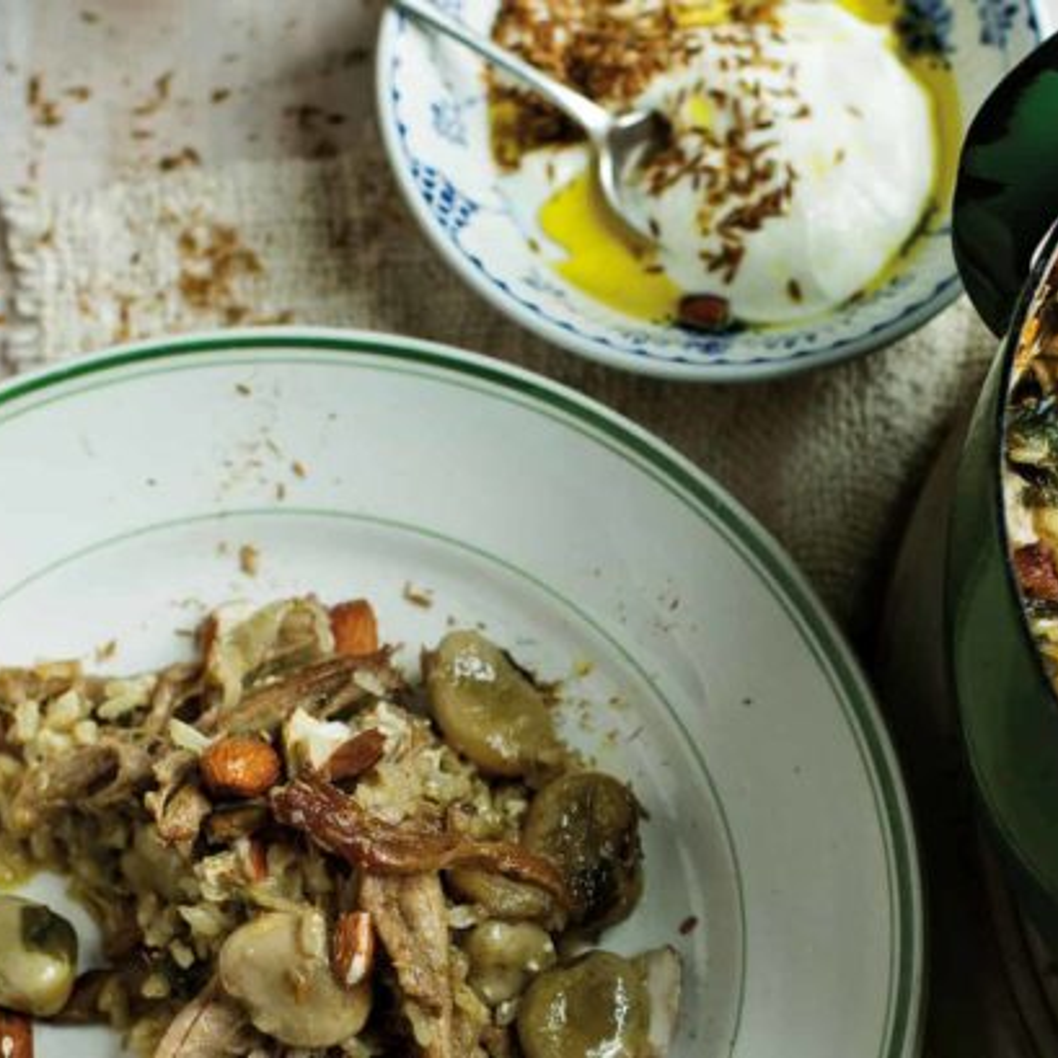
Check whether the distance from the camera to the burlap cloth is below 200 centimetres.
Yes
What depth would a depth sensor at the camera report for the surface at (751, 112) (cm)? Tell me briefly.
In camera coordinates, the surface at (751, 112) has a depth of 76.0 centimetres.
How far apart are the surface at (751, 112) and the burlap cloth at (402, 285) in real space, point to point (cm)? Tell me briefly.
Straight-line distance, the surface at (751, 112) to the burlap cloth at (402, 285): 10.0 centimetres.
Give the depth of the surface at (327, 394) relative to the camera. [cm] Tell me briefly.
The surface at (327, 394) appears at a camera distance of 71.8 centimetres.
depth of the surface at (754, 803)
[cm] Tell me briefly.
The depth of the surface at (754, 803) is 69.5 centimetres.
Please tell me the depth of the surface at (725, 834) as seen from the camera. [cm] Tell me briefly.
The range from the camera to the surface at (725, 834) is 69.7 centimetres.
What distance is there between the surface at (327, 394) and the surface at (725, 834) (cm)? Tell me briefly.
The surface at (327, 394) and the surface at (725, 834) are 13.8 centimetres apart.
